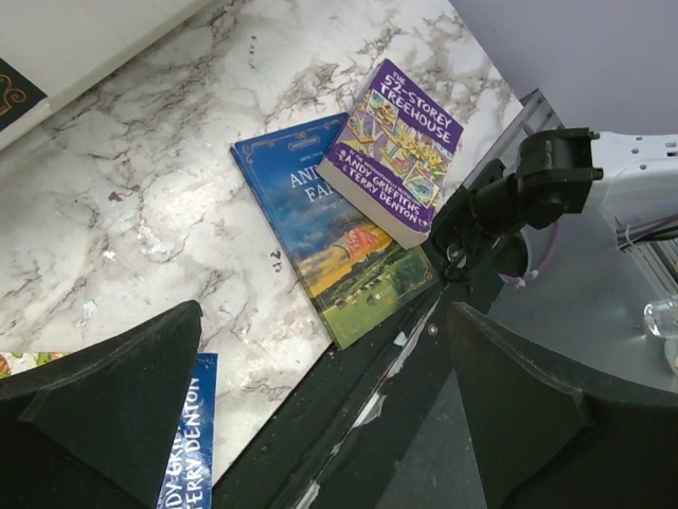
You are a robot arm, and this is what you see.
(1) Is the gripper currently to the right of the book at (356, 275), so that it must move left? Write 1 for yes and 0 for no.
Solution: 0
